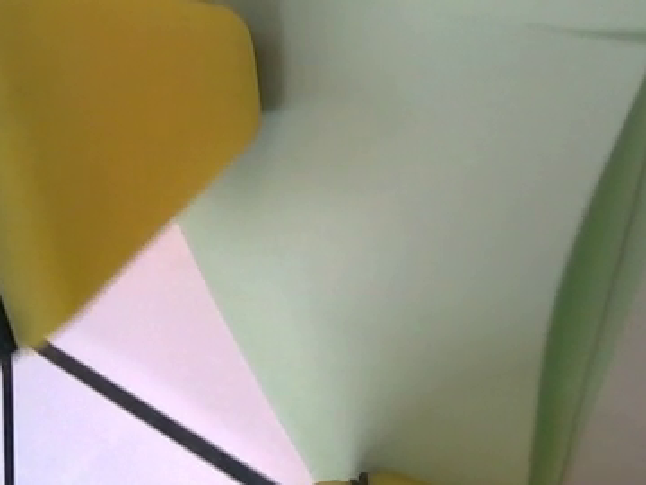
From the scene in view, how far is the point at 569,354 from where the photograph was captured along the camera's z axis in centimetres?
7.4

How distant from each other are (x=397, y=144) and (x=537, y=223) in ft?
0.061

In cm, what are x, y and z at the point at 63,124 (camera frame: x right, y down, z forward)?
(-2.2, -1.0, 6.1)

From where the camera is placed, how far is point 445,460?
0.282ft

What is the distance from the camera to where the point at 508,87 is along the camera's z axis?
72mm

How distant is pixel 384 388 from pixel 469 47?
0.042 meters

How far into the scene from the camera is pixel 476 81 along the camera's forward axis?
0.074 m

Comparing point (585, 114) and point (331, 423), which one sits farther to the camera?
point (331, 423)

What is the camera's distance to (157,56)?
7.0 cm

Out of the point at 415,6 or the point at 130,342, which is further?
the point at 130,342

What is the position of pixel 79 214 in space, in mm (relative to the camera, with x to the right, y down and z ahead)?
(-21, -2, 64)

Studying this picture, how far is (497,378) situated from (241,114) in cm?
4.2

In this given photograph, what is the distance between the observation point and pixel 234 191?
9.8 centimetres

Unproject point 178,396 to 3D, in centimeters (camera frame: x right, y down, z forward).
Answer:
(-2.3, 2.5, 11.4)

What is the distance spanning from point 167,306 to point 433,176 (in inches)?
2.03

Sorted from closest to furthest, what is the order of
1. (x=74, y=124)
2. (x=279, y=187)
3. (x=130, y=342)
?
(x=74, y=124) < (x=279, y=187) < (x=130, y=342)

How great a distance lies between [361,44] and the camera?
0.268 feet

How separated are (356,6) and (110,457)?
0.302 ft

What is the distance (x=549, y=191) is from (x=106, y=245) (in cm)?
4.4

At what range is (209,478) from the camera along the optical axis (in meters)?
0.114

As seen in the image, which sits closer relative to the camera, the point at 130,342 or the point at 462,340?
the point at 462,340

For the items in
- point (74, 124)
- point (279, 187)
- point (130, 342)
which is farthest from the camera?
point (130, 342)

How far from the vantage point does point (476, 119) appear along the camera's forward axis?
0.246 ft
